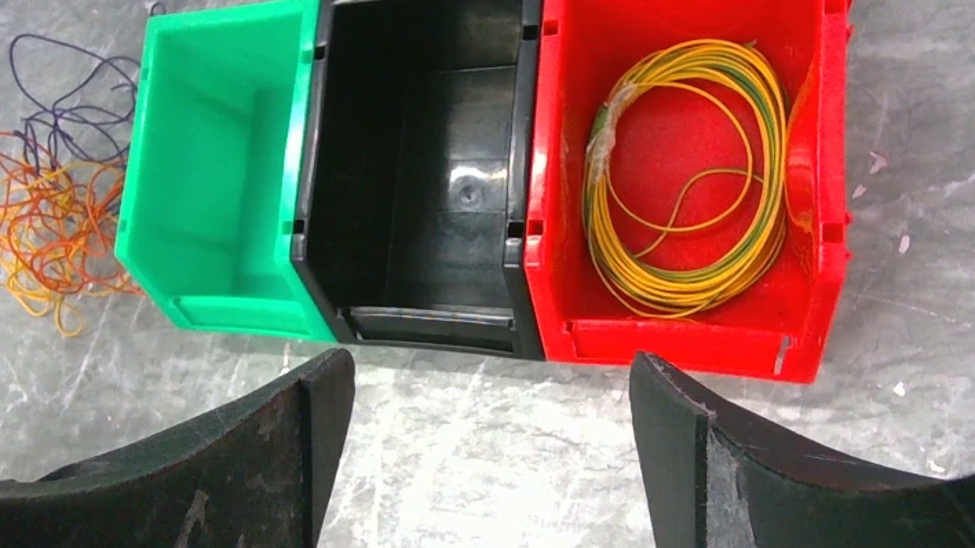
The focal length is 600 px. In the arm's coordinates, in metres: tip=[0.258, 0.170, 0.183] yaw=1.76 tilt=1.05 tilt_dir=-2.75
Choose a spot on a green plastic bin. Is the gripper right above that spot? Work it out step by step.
Green plastic bin: at (216, 146)
Where the gripper would land: (615, 373)
Error right in the picture ≈ -0.245 m
Error up in the picture ≈ 0.145 m
Picture right, in the arm's axes = (cos(yaw), sin(yaw)) = (cos(1.76), sin(1.76)) = (-0.188, 0.982)
Picture up, in the arm's axes = (-sin(yaw), cos(yaw)) = (-0.982, -0.188)
Move = error right × picture right + error up × picture up = -0.245 × (-0.188, 0.982) + 0.145 × (-0.982, -0.188) = (-0.096, -0.268) m
Target = tip + move = (0.258, 0.170) + (-0.096, -0.268) = (0.162, -0.098) m
Distance to move = √((-0.096)² + (-0.268)²) = 0.285 m
Lined up (within 0.02 m)? 0.285 ≥ 0.02, so no
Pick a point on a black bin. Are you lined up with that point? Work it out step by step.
Black bin: at (411, 204)
Where the gripper would land: (615, 373)
Error right in the picture ≈ -0.120 m
Error up in the picture ≈ 0.101 m
Picture right, in the arm's axes = (cos(yaw), sin(yaw)) = (cos(1.76), sin(1.76)) = (-0.188, 0.982)
Picture up, in the arm's axes = (-sin(yaw), cos(yaw)) = (-0.982, -0.188)
Move = error right × picture right + error up × picture up = -0.120 × (-0.188, 0.982) + 0.101 × (-0.982, -0.188) = (-0.077, -0.137) m
Target = tip + move = (0.258, 0.170) + (-0.077, -0.137) = (0.181, 0.033) m
Distance to move = √((-0.077)² + (-0.137)²) = 0.157 m
Lined up (within 0.02 m)? 0.157 ≥ 0.02, so no
